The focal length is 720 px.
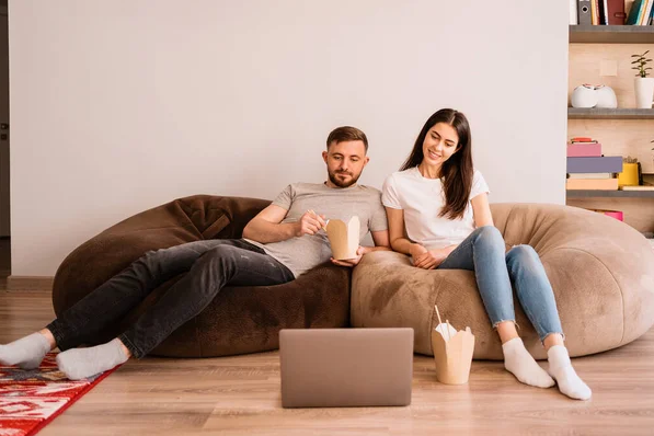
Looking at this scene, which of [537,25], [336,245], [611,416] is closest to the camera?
[611,416]

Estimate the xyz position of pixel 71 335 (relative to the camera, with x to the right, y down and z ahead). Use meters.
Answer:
(-0.81, 0.37, 2.29)

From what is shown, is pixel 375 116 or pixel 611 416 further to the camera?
pixel 375 116

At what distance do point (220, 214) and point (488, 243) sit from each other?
57.6 inches

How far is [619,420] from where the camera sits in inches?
72.6

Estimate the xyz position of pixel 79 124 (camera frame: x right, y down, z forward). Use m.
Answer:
(-1.33, -0.50, 3.86)

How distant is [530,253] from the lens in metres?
2.39

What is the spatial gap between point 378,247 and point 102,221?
5.55 ft

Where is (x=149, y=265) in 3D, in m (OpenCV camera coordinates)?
(-0.62, 0.17, 2.51)

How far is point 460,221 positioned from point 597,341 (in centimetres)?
70

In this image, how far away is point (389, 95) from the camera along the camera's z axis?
149 inches

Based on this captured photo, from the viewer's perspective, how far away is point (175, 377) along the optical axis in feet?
7.44

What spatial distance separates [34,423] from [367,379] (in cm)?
85

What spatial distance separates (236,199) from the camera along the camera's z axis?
11.4ft

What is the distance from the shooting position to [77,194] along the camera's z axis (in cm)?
389

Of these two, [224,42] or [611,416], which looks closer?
[611,416]

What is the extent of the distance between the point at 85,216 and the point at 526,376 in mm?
2622

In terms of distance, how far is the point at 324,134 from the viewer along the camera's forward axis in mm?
3814

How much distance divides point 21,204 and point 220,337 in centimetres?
197

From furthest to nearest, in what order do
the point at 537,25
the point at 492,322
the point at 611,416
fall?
the point at 537,25 > the point at 492,322 > the point at 611,416

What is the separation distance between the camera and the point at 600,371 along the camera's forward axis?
2.31m

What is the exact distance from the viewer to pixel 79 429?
1785 mm

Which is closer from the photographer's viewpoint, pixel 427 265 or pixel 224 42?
pixel 427 265
